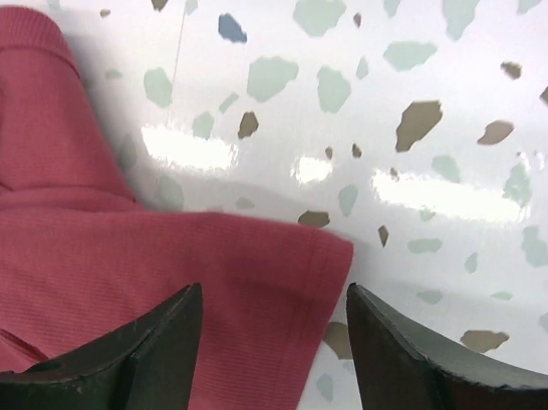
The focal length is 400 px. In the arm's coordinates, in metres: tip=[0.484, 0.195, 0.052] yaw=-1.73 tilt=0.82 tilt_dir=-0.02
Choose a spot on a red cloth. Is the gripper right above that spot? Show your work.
Red cloth: pixel (58, 260)
Going straight down, the gripper lands at: (280, 286)
Offset right in the picture ~ -0.081 m
Offset up in the picture ~ 0.013 m
Picture right, in the arm's axes = (cos(yaw), sin(yaw)) = (cos(-1.73), sin(-1.73)) = (-0.159, -0.987)
Picture up, in the arm's axes = (-sin(yaw), cos(yaw)) = (0.987, -0.159)
Move = offset right * picture right + offset up * picture up = -0.081 * (-0.159, -0.987) + 0.013 * (0.987, -0.159) = (0.026, 0.078) m
Goal = tip + move = (0.484, 0.195) + (0.026, 0.078) = (0.510, 0.273) m
Distance to move = sqrt(0.026**2 + 0.078**2) = 0.082 m
Lined up (within 0.02 m)? 0.082 >= 0.02, so no
